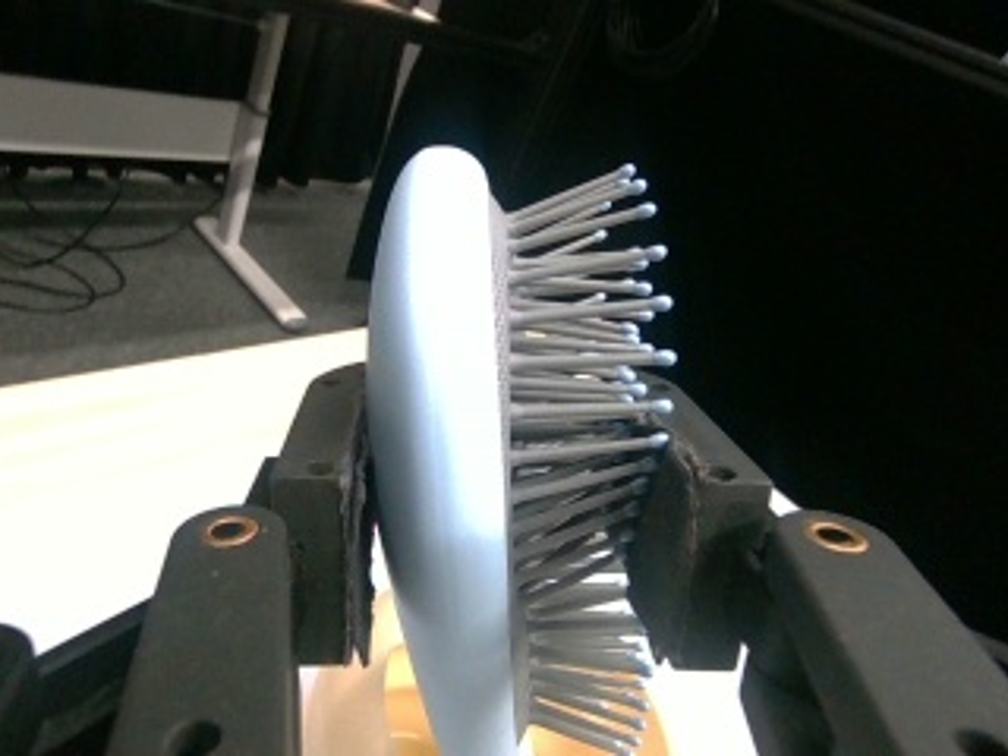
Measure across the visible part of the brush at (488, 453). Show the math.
True span: about 3.7 cm
Edge pixels: (371, 447), (654, 463)
Apparent span = sqrt((654 - 371)^2 + (463 - 447)^2) = 283 px
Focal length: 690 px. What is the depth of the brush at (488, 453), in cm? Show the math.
Depth = focal length * true span / apparent span = 690 * 3.7 / 283 = 9.0 cm
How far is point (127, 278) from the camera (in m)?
1.54
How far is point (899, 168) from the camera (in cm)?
100.8
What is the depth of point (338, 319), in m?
1.72
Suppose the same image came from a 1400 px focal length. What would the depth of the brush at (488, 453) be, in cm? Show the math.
Depth = focal length * true span / apparent span = 1400 * 3.7 / 283 = 18.3 cm
